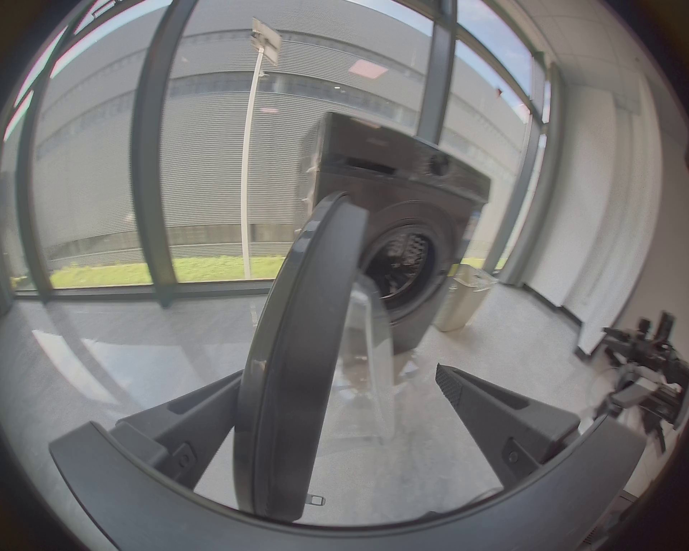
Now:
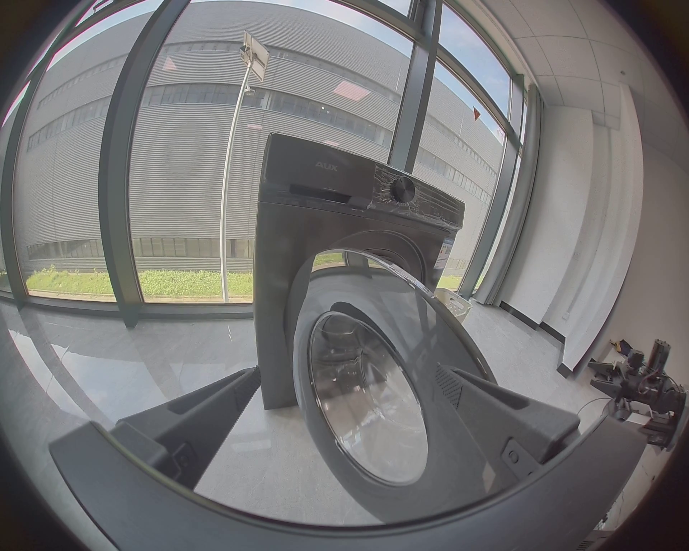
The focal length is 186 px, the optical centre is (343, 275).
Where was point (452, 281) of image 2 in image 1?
[474, 262]
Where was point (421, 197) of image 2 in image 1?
[455, 171]
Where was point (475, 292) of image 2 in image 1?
[497, 272]
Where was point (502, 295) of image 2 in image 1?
[524, 276]
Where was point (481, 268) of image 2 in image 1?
[503, 249]
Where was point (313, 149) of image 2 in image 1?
[364, 126]
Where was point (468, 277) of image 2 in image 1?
[491, 257]
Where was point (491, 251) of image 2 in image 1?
[514, 231]
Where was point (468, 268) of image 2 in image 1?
[491, 249]
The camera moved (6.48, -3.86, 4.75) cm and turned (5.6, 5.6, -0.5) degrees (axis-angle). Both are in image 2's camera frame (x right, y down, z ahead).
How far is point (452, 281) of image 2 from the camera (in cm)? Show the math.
Same point in image 1: (474, 262)
Lens distortion: too large to triangulate
Estimated depth: about 187.9 cm
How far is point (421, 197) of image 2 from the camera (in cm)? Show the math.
Same point in image 1: (455, 171)
Lens distortion: too large to triangulate
Estimated depth: about 42.3 cm
